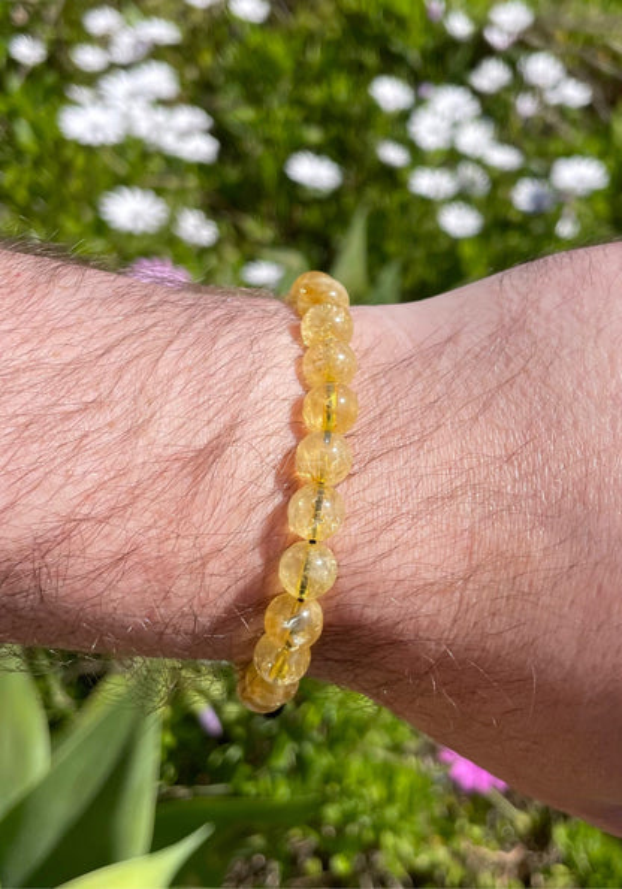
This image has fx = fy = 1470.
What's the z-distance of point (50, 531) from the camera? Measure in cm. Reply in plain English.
About 20.8 centimetres from the camera.

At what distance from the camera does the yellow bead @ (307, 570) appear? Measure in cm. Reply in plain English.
It's roughly 20.7 centimetres from the lens.

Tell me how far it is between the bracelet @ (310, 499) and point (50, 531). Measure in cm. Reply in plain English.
roughly 3.7 centimetres

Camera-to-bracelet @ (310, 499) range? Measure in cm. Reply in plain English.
Around 20.9 centimetres.

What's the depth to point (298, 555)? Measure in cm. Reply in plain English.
Point (298, 555) sits about 20.8 centimetres away.

